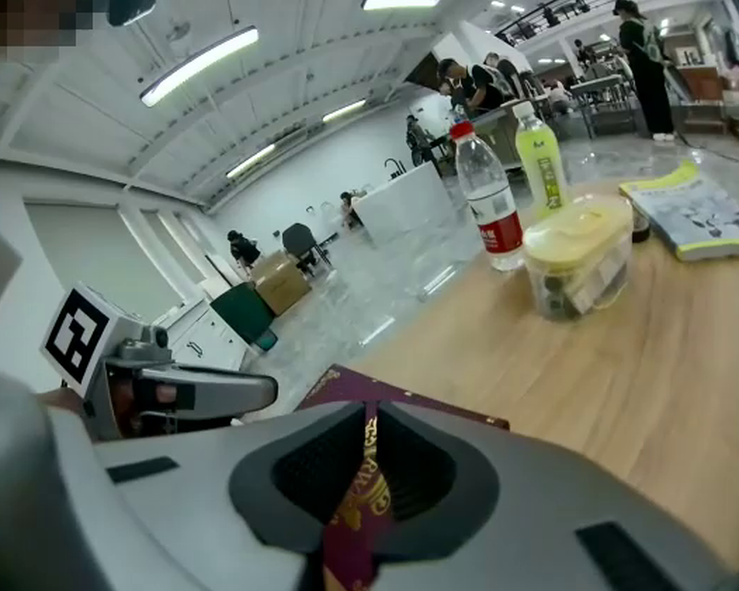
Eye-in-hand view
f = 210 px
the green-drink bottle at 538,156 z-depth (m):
0.23
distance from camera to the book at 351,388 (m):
0.23
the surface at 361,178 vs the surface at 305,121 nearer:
surface at 305,121
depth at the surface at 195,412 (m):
0.11
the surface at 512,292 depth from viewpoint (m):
0.26
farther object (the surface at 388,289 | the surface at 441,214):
surface at 441,214
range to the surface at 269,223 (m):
4.63
